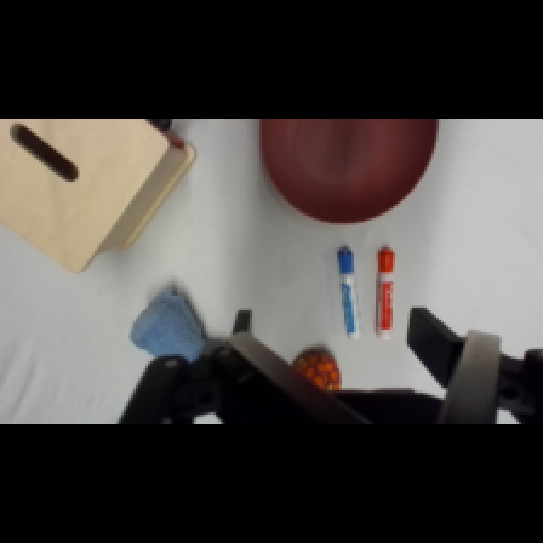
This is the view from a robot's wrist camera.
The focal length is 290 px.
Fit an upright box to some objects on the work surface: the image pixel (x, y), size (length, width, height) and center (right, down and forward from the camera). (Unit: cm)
blue cloth: [168, 326], [8.6, 5.9, 7.2], [-11.8, 7.0, 36.5] cm
blue marker: [350, 299], [12.5, 2.0, 1.5], [10.3, 3.1, 38.6] cm

